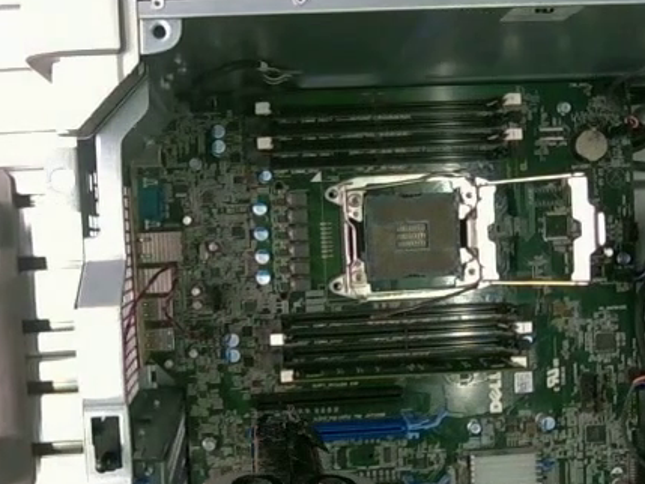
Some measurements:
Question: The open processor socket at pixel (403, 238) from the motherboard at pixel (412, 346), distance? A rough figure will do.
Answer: Roughly 0.07 m.

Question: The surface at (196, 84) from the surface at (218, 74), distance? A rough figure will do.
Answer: Roughly 0.02 m.

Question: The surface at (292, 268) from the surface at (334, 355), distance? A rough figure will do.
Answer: Roughly 0.06 m.

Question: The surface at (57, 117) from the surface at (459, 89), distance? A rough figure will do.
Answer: Roughly 0.25 m.

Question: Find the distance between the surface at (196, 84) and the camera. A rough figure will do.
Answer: It's 0.31 m away.

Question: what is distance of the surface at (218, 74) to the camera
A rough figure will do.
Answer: About 0.30 m.

